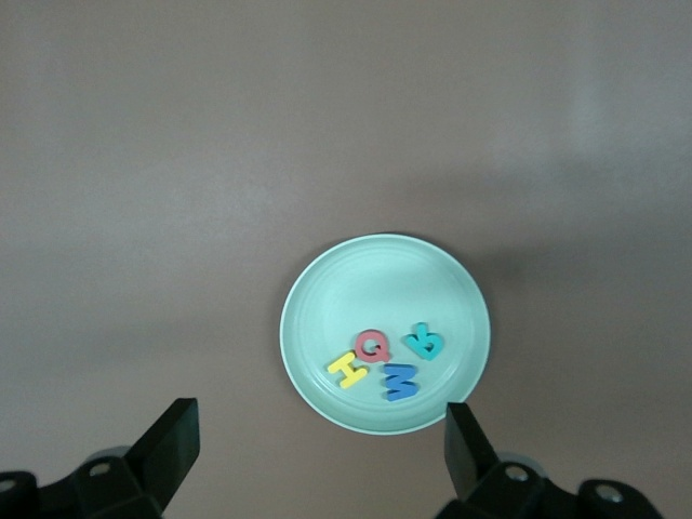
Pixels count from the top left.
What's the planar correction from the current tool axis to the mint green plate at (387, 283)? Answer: Right 4.8cm, up 2.1cm
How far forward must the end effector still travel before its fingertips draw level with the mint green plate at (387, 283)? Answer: 25.2cm
